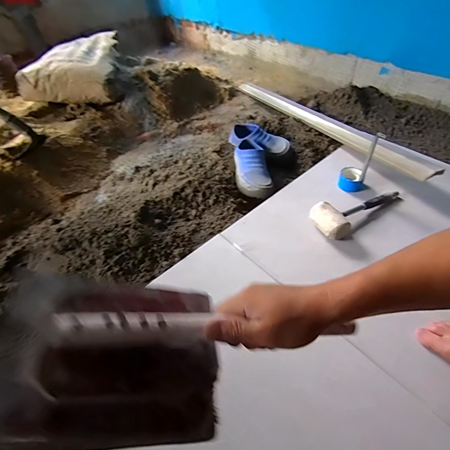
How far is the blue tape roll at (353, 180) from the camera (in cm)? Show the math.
Edge pixels: (337, 186), (366, 186)
Actual span ≈ 9.3 cm
Span in pixels = 366 - 337 = 29 px
Focal length ≈ 290 px
Distance from the camera = focal length × actual span / span in pixels = 290 × 9.3 / 29 = 93.0 cm
